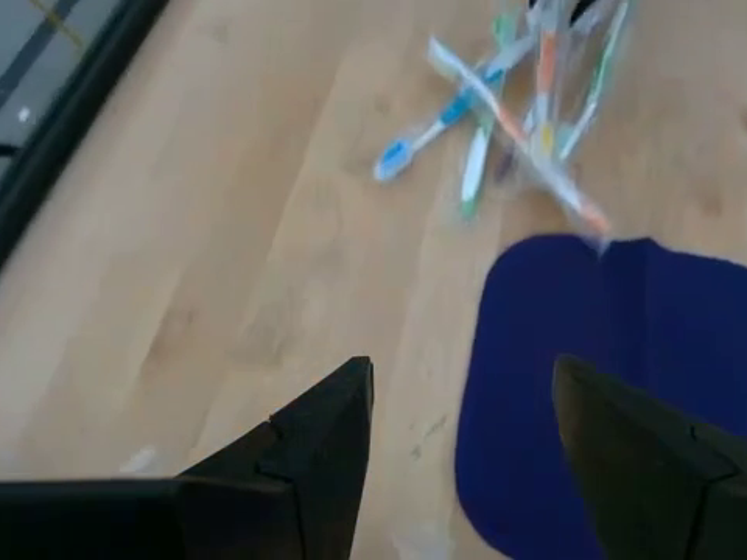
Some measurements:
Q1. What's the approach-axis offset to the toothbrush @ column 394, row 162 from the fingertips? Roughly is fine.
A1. 25 centimeters along the approach axis.

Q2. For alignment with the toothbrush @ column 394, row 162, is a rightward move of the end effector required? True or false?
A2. false

